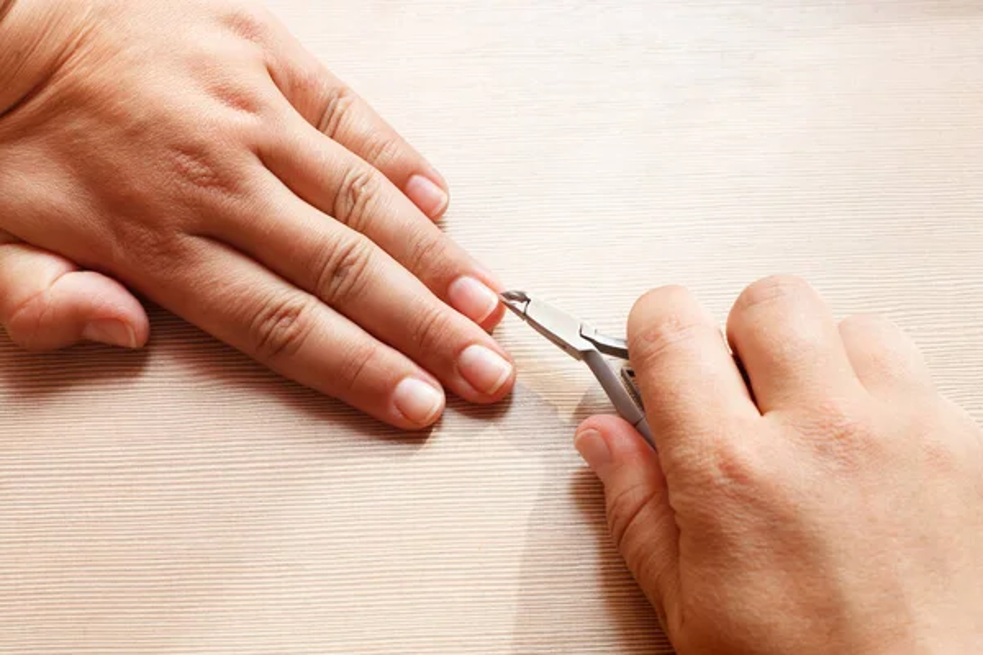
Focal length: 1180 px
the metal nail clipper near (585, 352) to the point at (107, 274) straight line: 12.7cm
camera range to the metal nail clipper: 29.2cm
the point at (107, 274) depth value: 30.8cm
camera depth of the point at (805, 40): 34.9cm
